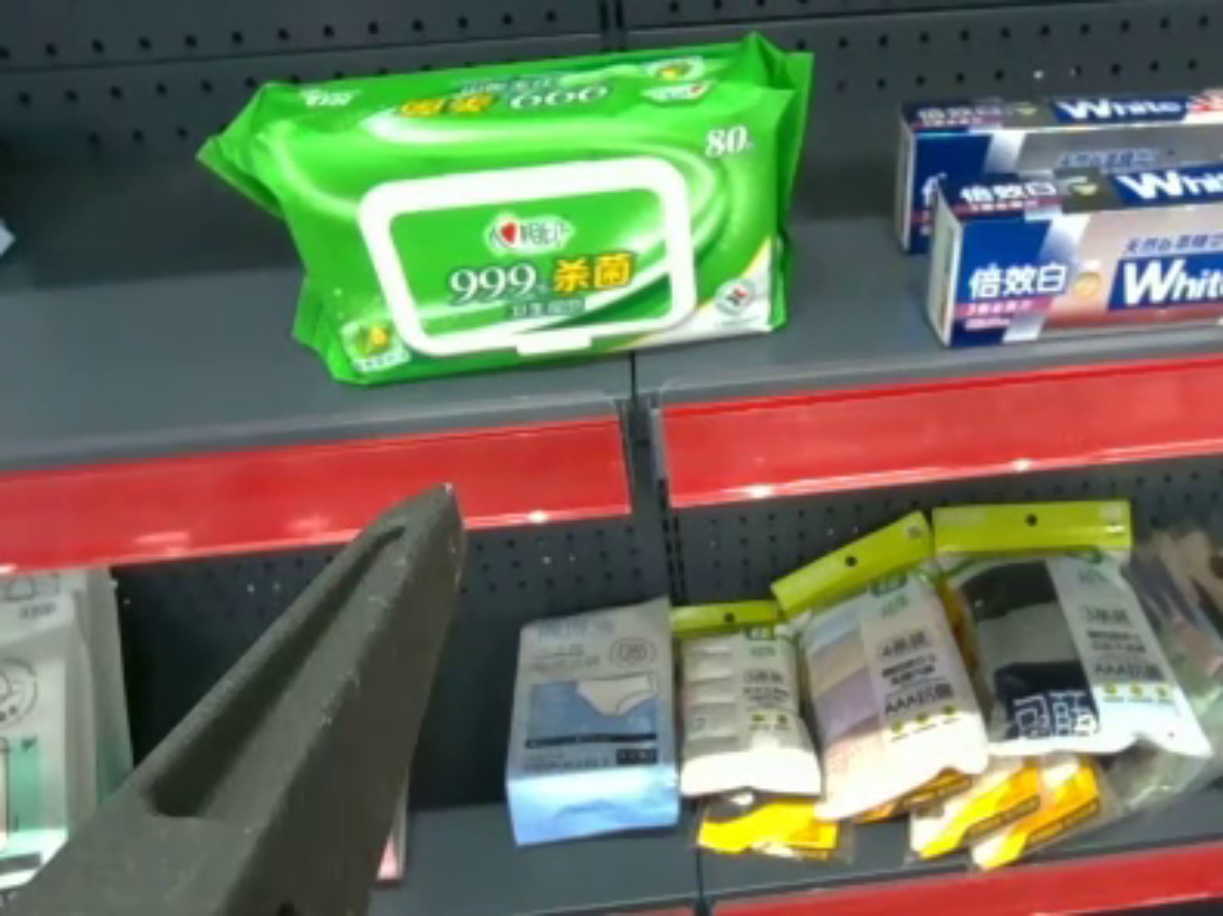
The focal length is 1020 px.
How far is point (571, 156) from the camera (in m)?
0.364
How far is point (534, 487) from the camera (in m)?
0.414
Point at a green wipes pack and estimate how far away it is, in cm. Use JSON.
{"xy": [527, 202], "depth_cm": 36.8}
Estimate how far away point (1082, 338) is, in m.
0.450
